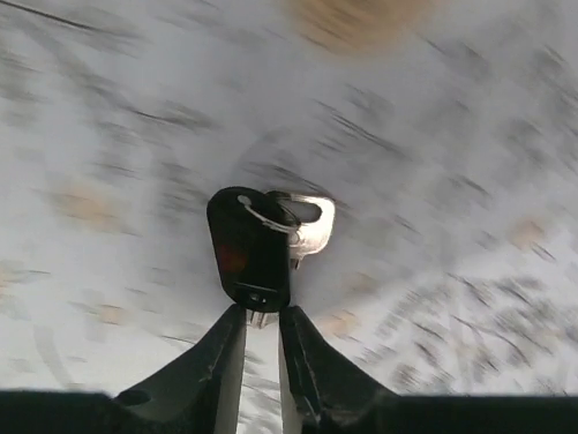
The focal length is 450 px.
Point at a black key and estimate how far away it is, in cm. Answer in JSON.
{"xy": [250, 251], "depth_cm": 13.1}
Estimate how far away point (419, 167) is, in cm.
12.4
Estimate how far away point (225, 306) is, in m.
0.148
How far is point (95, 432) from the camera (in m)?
0.033
